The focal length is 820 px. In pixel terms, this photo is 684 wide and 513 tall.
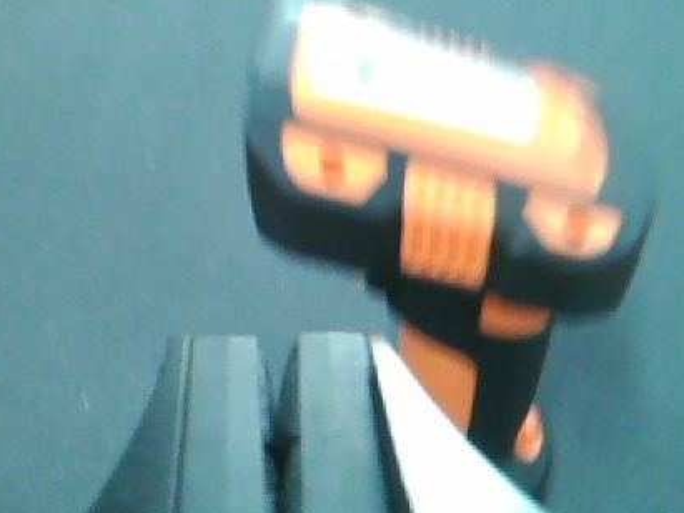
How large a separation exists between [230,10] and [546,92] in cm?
38.1

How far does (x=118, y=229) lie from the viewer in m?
0.410

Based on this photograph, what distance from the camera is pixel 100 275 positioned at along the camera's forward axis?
390 millimetres

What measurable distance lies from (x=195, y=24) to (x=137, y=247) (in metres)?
0.201

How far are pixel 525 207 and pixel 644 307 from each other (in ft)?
0.663

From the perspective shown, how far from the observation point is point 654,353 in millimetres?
357

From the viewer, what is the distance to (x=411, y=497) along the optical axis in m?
0.085

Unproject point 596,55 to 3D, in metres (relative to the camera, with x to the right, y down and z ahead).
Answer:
(0.150, -0.119, 0.496)

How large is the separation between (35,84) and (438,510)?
1.563ft

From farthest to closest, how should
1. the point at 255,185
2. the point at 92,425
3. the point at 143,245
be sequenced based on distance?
the point at 143,245, the point at 92,425, the point at 255,185

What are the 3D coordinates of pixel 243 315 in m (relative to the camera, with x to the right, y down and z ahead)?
(-0.044, 0.027, 0.373)

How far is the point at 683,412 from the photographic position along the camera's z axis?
0.339m

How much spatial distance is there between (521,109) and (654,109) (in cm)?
29.4

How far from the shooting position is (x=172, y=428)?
9.7 cm

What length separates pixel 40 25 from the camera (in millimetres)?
541

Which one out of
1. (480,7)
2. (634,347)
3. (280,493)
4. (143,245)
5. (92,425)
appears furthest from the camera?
(480,7)

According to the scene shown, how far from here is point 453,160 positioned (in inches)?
7.55

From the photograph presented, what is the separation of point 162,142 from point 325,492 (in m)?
0.387

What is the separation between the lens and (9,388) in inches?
13.75

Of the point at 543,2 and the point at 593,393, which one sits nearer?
the point at 593,393

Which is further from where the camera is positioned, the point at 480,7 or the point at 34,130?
the point at 480,7

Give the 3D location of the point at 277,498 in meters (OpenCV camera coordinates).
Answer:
(-0.007, 0.025, 0.089)
